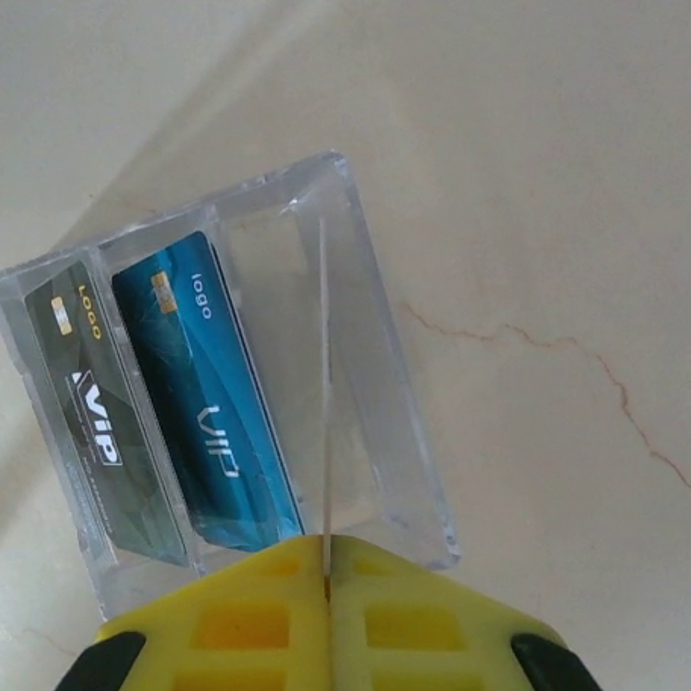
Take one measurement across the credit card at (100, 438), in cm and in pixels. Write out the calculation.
Actual size ≈ 8.6 cm
Endpoints: (48, 282), (140, 553)
Apparent size = √((140 - 48)² + (553 - 282)²) = 286 px
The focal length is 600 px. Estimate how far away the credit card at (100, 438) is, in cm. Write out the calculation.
Depth = focal length · actual size / apparent size = 600 · 8.6 / 286 = 18.0 cm
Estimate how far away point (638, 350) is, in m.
0.198
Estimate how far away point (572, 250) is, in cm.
19.5
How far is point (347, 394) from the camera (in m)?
0.201
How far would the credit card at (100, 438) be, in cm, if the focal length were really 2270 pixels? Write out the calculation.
Depth = focal length · actual size / apparent size = 2270 · 8.6 / 286 = 68.3 cm
